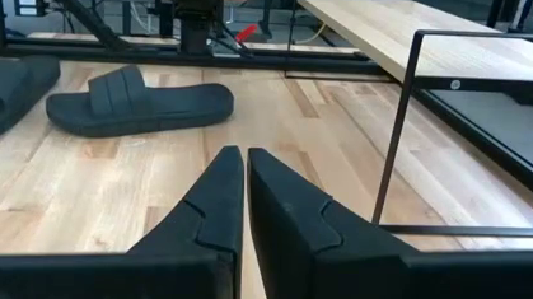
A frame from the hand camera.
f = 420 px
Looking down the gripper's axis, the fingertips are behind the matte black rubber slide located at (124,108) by 0.36 m.
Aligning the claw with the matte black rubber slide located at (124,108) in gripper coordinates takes 0.12 m to the left and 0.14 m down.
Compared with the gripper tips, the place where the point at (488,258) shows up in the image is lower.
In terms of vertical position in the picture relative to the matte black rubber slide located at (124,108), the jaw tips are further down.
